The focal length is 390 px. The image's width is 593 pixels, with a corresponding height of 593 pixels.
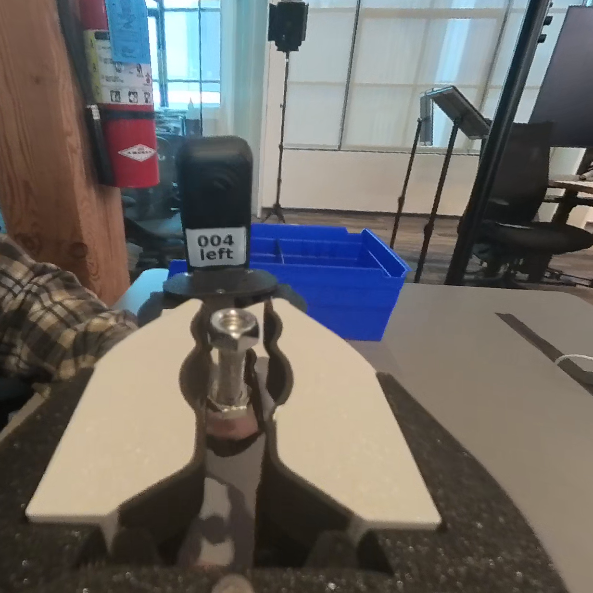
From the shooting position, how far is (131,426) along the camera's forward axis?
7.2cm

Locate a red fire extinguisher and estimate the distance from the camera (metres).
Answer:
(124, 95), 0.648 metres

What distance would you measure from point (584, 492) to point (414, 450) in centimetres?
34.4

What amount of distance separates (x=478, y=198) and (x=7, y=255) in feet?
4.091

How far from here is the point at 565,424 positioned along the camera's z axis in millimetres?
407

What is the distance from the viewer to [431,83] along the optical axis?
16.113ft

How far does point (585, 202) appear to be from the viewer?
2579 mm

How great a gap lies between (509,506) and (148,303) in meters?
0.198

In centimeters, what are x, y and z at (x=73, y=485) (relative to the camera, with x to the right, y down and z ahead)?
(-3.9, 3.3, 5.9)

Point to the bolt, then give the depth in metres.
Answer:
(227, 375), 0.137 metres

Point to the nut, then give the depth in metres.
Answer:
(232, 331), 0.126 metres

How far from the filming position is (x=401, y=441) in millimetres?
78

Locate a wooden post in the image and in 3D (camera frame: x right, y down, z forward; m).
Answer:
(9, 70), at (-0.465, -0.359, 0.592)

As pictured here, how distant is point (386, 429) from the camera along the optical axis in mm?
81

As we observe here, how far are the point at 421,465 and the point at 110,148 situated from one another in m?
0.761

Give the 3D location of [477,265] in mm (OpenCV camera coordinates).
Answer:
(1414, -213, 3477)

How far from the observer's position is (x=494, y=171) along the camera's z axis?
126.5 cm

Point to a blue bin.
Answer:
(334, 275)

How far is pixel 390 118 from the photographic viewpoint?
500.2 cm
